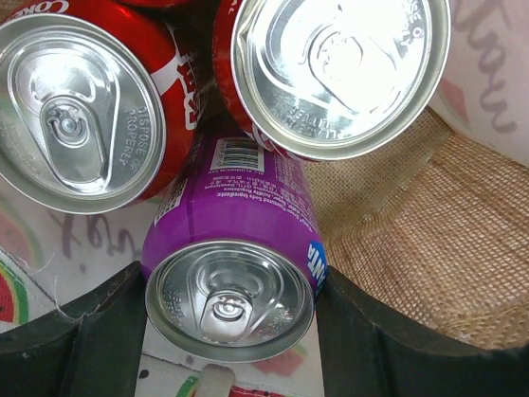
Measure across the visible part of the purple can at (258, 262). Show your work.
Physical size ≈ 5.8 cm
Endpoints: (157, 212), (317, 292)
Size in pixels = sqrt((317 - 157)^2 + (292 - 212)^2) = 179 px
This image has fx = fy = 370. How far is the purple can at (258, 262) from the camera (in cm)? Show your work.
Depth = focal length * physical size / size in pixels = 370 * 5.8 / 179 = 12.0 cm
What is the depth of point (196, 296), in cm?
12.1
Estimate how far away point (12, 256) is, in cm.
12.1
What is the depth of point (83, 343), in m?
0.082
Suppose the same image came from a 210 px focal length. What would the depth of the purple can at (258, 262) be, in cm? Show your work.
Depth = focal length * physical size / size in pixels = 210 * 5.8 / 179 = 6.8 cm
